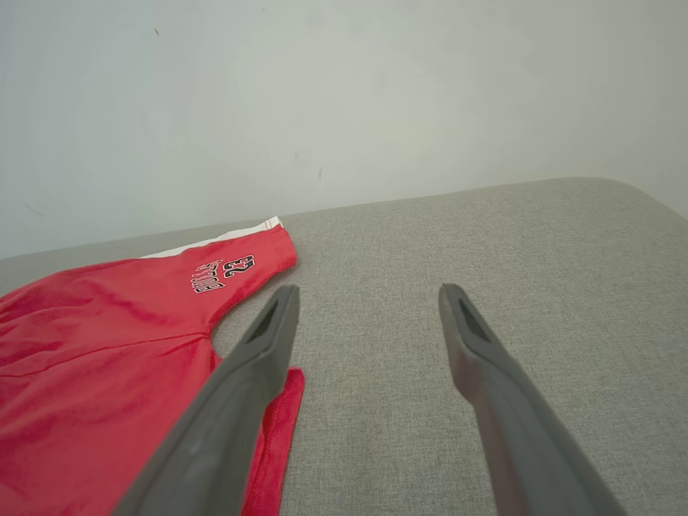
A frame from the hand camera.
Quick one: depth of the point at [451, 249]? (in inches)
approximately 13 inches
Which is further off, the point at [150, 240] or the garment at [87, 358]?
the point at [150, 240]
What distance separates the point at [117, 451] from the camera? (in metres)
approximately 0.23 metres
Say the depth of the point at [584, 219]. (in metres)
approximately 0.34 metres
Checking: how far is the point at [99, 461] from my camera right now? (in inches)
approximately 9 inches
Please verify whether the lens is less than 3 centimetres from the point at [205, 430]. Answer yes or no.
no
